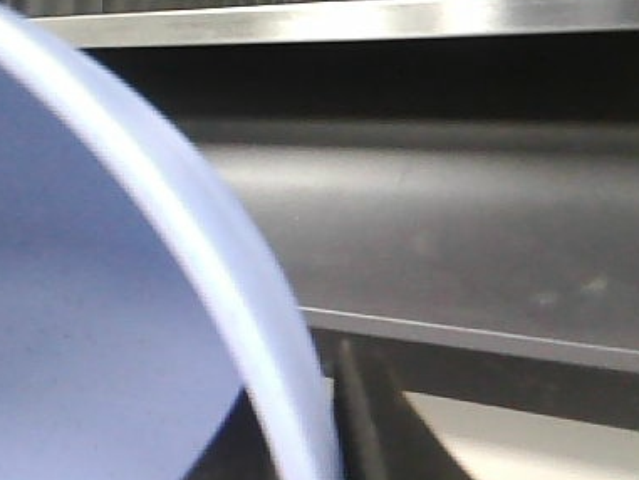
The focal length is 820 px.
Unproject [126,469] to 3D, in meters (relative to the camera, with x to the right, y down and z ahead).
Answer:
(-0.035, 0.041, 0.151)

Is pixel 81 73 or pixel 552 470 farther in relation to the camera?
pixel 552 470

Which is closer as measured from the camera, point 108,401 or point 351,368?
point 351,368

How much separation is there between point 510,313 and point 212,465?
0.225 m

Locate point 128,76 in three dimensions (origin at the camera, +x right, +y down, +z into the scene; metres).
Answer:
(-0.086, -0.073, 0.364)

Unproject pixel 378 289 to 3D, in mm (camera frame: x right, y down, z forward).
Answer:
(23, 19, 317)

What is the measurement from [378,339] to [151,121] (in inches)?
8.37

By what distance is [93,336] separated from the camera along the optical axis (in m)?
0.150

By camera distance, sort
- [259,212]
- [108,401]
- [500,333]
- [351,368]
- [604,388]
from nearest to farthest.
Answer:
1. [351,368]
2. [108,401]
3. [604,388]
4. [500,333]
5. [259,212]

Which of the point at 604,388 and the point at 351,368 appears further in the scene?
the point at 604,388

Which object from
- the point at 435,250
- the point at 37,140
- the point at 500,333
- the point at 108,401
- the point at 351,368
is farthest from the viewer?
the point at 435,250

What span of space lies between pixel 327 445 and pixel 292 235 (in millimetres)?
256

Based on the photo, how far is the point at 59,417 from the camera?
154mm

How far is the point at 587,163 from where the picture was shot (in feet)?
1.011

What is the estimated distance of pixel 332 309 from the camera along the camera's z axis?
319 mm

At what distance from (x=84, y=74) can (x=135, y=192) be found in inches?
0.65

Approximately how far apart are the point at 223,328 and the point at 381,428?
23 millimetres

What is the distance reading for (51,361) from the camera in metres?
0.152

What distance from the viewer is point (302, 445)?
3.11 inches

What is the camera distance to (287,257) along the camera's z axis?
1.111 ft

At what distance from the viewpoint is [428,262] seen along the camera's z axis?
31.6 cm

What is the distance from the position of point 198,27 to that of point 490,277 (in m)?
0.143

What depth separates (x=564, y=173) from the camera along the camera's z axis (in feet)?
1.019
